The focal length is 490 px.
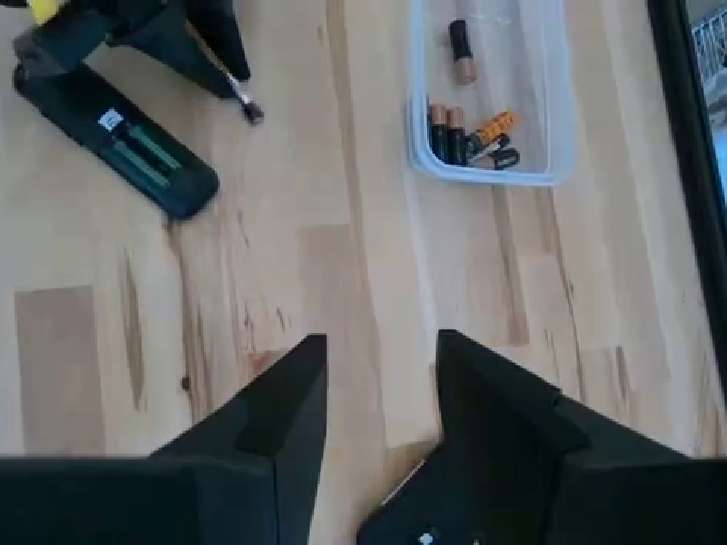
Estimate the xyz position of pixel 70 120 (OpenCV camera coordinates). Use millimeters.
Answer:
(-180, -93, 291)

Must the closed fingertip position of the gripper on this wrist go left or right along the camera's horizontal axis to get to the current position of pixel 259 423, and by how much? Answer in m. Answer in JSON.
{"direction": "left", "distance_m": 0.019}

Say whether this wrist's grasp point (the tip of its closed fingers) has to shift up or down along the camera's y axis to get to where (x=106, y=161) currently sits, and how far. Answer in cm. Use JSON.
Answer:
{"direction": "up", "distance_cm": 8.9}

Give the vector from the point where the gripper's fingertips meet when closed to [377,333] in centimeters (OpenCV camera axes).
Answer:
(0.4, 2.5, 24.5)

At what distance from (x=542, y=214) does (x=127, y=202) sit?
31.5cm

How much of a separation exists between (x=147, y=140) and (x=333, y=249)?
142 millimetres

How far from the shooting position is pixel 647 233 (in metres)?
0.438

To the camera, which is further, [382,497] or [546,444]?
[382,497]

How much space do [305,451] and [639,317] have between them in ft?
1.418

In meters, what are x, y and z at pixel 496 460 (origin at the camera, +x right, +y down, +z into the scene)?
(0.021, 0.029, 0.077)

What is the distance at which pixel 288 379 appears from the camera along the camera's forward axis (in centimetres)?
7.8

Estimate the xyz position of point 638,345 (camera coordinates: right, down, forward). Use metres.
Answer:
(0.230, 0.062, 0.420)

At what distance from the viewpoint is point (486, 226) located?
391mm

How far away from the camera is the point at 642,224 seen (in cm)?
43.7

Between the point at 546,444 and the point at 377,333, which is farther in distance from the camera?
the point at 377,333

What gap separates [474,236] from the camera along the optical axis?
15.24 inches

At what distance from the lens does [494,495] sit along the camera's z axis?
0.078 meters

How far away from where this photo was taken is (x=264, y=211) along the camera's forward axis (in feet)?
1.113

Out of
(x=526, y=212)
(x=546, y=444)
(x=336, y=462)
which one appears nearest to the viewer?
(x=546, y=444)

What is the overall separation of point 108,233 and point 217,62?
14.1 cm

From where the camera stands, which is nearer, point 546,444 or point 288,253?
point 546,444

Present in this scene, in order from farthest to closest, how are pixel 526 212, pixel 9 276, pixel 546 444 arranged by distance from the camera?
pixel 526 212
pixel 9 276
pixel 546 444

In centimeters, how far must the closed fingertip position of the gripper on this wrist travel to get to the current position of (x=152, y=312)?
24.5

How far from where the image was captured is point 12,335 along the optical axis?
0.927 feet

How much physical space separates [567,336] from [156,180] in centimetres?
32.9

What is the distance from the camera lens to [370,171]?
36.7cm

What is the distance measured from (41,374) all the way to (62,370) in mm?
12
